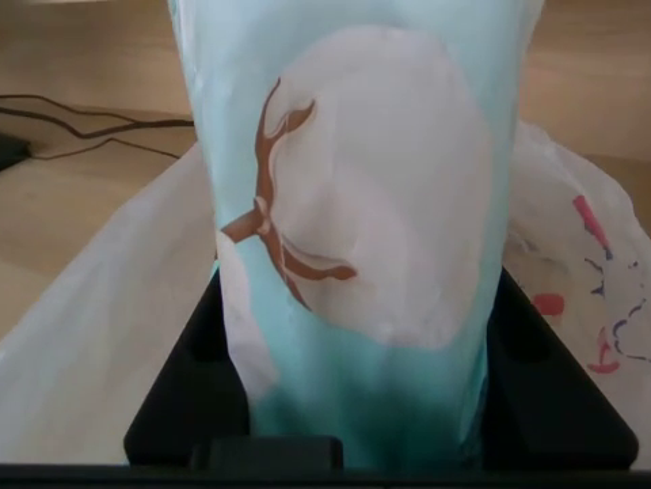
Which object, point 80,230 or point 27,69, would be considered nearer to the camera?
point 80,230

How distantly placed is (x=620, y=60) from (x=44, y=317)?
0.41 metres

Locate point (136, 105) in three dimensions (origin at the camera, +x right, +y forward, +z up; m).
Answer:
(-0.244, 0.565, 0.179)

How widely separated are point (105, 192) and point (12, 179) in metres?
0.13

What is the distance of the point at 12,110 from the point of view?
63.4 centimetres

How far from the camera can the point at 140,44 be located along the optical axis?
50.6cm

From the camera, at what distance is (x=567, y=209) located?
22.2 centimetres

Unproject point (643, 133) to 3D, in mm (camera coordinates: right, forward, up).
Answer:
(261, 360, 91)

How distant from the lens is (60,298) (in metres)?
0.15

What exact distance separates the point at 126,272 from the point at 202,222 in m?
0.06

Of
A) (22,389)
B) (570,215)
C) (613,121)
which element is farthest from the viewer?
(613,121)

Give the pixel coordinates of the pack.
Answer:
(365,204)

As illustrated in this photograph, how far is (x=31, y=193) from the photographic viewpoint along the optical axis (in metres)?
0.46

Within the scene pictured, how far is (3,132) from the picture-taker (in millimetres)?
585

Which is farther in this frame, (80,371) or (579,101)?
(579,101)

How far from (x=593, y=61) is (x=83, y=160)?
1.714 feet

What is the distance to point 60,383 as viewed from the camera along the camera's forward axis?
13.6 cm

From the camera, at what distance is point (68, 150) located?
0.54 meters
